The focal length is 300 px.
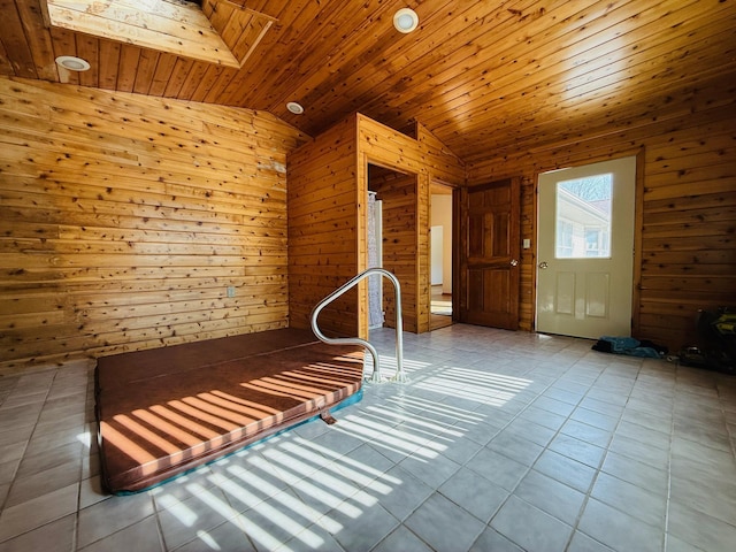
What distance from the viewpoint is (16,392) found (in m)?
2.35

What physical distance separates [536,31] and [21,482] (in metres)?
4.50

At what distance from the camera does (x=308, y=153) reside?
4.04 m

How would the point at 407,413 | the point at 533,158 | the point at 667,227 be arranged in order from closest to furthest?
the point at 407,413
the point at 667,227
the point at 533,158

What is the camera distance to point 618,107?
3271mm

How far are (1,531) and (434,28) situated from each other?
13.3 feet

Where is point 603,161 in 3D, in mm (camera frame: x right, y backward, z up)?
(2821, -3646, 1373)

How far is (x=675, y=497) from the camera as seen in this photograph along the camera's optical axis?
1.28m

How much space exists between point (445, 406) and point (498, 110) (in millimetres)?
3430

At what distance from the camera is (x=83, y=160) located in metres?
3.03

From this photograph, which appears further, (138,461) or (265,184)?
(265,184)

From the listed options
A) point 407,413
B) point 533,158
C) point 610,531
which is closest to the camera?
point 610,531

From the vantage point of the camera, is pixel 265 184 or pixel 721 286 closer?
pixel 721 286

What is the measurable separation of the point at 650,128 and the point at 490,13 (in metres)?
2.27

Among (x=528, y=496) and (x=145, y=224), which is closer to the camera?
(x=528, y=496)

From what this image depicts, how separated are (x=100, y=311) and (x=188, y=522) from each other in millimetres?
2895

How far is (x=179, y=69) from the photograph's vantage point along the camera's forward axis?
303 centimetres

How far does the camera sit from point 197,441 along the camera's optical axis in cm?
154

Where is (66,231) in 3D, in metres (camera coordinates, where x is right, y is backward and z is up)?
(-2.94, -2.96, 0.43)

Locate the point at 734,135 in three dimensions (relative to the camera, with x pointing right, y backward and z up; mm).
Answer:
(3499, -2904, 1346)

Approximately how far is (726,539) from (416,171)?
388 centimetres

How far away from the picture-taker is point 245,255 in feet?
13.5

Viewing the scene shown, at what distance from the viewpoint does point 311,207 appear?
4066 mm
